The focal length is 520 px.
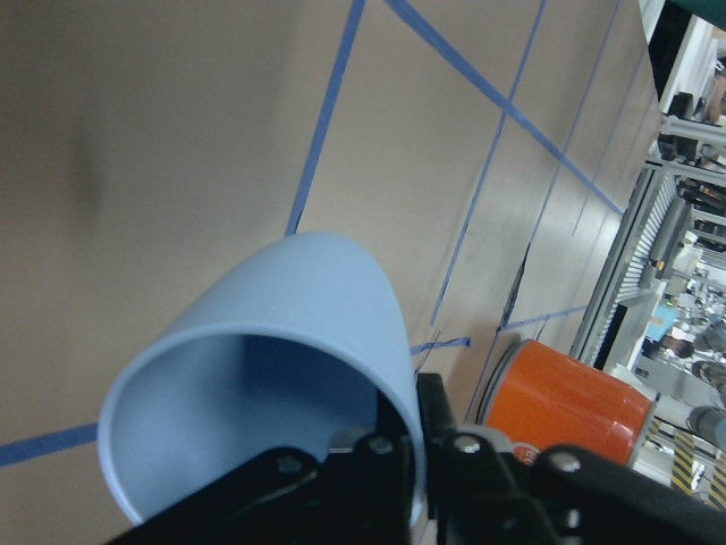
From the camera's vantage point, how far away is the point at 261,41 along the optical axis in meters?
0.227

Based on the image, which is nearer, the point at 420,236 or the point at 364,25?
the point at 364,25

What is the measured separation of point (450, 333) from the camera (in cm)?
53.9

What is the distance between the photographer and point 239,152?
0.777 ft

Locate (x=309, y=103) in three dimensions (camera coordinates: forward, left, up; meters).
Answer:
(0.260, 0.029, 0.083)

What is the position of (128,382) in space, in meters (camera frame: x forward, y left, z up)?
(0.130, 0.059, -0.027)

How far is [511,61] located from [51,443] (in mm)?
410

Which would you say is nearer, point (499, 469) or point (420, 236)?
point (499, 469)

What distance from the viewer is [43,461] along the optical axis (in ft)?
0.709

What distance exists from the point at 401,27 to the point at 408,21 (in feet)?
0.034

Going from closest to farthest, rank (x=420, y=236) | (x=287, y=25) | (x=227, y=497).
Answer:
(x=227, y=497), (x=287, y=25), (x=420, y=236)

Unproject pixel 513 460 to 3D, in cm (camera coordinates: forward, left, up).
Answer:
(11.7, -3.2, -4.2)

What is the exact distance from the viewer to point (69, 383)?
0.213 m

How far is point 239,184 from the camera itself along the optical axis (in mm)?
243

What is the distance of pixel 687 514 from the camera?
0.310 ft

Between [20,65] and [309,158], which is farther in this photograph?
[309,158]

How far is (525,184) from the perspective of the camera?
0.565 metres

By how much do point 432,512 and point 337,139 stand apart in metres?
0.212

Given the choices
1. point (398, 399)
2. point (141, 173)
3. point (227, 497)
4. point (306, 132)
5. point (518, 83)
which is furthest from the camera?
point (518, 83)

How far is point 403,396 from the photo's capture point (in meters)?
0.123

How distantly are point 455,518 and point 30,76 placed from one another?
0.178m

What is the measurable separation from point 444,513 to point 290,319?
0.053 m

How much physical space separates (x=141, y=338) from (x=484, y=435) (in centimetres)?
17.0
